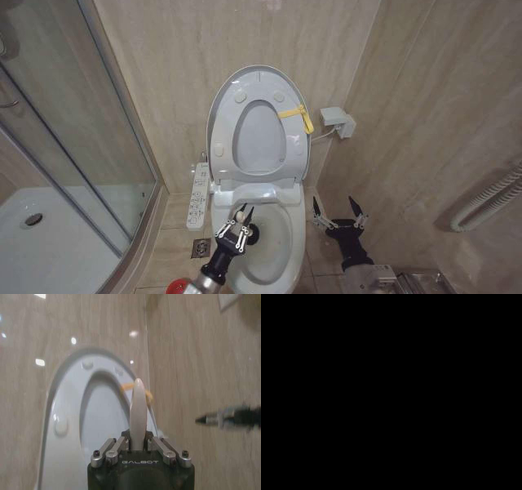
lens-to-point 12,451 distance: 527 mm.
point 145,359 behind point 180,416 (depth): 257 mm.
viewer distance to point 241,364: 556 mm.
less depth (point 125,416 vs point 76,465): Point 76,465.
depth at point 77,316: 833 mm.
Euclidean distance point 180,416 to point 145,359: 436 mm.
